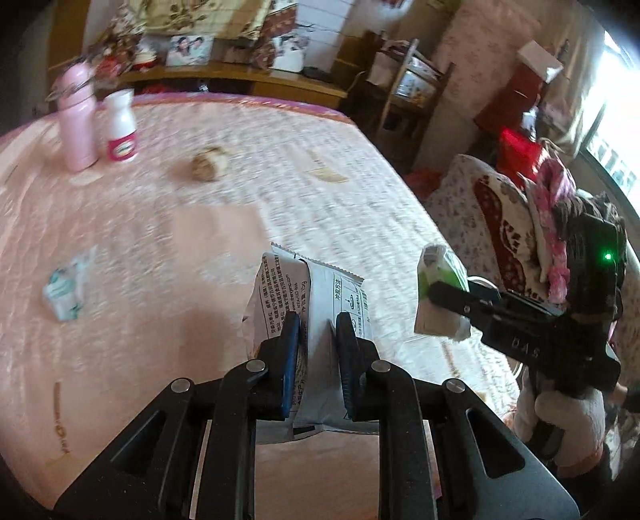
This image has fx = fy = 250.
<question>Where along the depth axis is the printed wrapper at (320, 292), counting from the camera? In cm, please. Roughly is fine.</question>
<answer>Along the camera's viewing axis, the printed wrapper at (320, 292) is 12 centimetres out.</answer>
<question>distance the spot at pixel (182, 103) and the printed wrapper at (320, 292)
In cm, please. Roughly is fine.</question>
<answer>Between the spot at pixel (182, 103) and the printed wrapper at (320, 292), the distance is 60 centimetres.</answer>
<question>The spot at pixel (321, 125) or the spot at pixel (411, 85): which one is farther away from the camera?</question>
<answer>Comparing how far the spot at pixel (321, 125) and the spot at pixel (411, 85) are from the camera, the farther is the spot at pixel (411, 85).</answer>
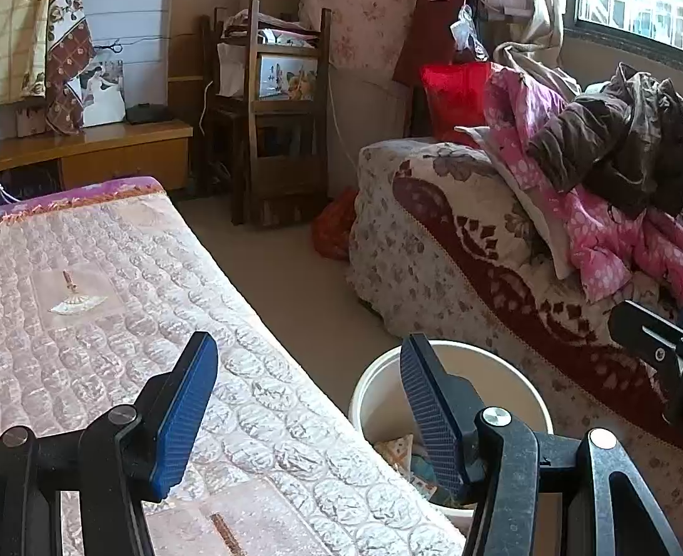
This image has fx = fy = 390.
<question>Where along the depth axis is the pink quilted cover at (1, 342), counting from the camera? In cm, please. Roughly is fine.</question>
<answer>Along the camera's viewing axis, the pink quilted cover at (1, 342) is 29 centimetres out.</answer>
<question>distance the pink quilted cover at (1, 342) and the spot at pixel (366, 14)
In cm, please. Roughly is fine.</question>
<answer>Between the pink quilted cover at (1, 342) and the spot at pixel (366, 14), the distance is 172 centimetres.</answer>
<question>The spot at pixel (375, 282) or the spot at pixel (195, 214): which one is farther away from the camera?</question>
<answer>Comparing how far the spot at pixel (375, 282) and the spot at pixel (195, 214) are from the camera, the farther is the spot at pixel (195, 214).</answer>
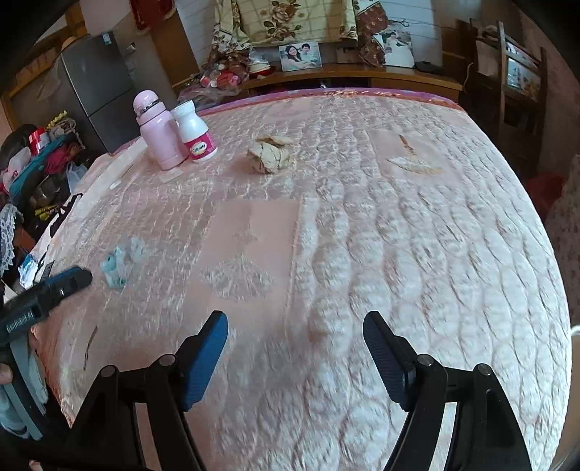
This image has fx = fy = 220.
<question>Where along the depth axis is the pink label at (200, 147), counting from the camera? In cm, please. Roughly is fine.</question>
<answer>Along the camera's viewing axis, the pink label at (200, 147) is 31 centimetres out.</answer>
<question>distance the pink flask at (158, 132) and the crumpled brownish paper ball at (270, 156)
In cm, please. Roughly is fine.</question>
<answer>Between the pink flask at (158, 132) and the crumpled brownish paper ball at (270, 156), the distance is 24 centimetres.</answer>
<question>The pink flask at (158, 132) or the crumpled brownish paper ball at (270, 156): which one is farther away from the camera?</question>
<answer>Comparing how far the pink flask at (158, 132) and the crumpled brownish paper ball at (270, 156) are from the camera, the farther is the pink flask.</answer>
